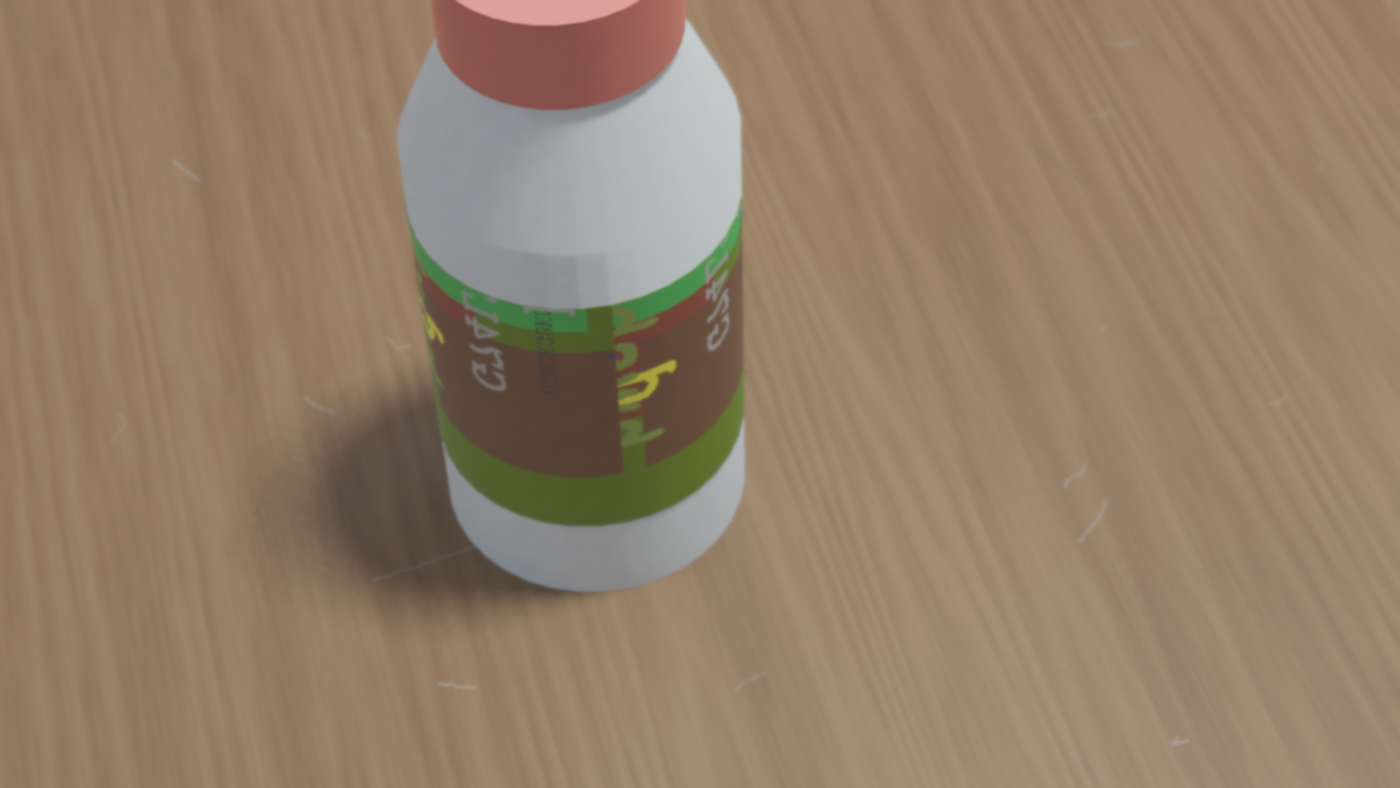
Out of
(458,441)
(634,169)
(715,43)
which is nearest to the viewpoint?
(634,169)

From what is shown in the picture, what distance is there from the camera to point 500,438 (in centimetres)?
33.6

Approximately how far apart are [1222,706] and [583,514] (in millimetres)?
89

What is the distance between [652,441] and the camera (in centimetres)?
33.6

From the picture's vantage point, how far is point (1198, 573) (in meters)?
0.358

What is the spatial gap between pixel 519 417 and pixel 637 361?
0.019 m

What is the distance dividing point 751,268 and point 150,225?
3.76 inches

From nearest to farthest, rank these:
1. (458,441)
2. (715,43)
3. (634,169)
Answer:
(634,169)
(458,441)
(715,43)

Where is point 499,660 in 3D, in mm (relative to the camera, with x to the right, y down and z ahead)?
(-27, 36, 350)

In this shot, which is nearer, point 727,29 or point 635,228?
point 635,228

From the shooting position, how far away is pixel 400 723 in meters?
0.344

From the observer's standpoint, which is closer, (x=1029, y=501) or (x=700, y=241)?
(x=700, y=241)

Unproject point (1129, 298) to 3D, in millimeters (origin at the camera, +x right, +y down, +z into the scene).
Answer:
(65, -15, 391)

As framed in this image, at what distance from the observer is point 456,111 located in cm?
30.3

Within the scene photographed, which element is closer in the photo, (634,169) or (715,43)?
(634,169)

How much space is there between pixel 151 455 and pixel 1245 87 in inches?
7.30

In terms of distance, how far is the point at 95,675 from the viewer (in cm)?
35.0

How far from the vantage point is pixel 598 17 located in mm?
287

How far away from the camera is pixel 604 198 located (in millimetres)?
303

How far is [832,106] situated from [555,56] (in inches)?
5.34

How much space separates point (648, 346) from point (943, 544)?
0.063 metres

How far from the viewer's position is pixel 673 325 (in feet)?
1.054

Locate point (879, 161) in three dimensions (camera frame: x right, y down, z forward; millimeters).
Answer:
(29, -37, 412)
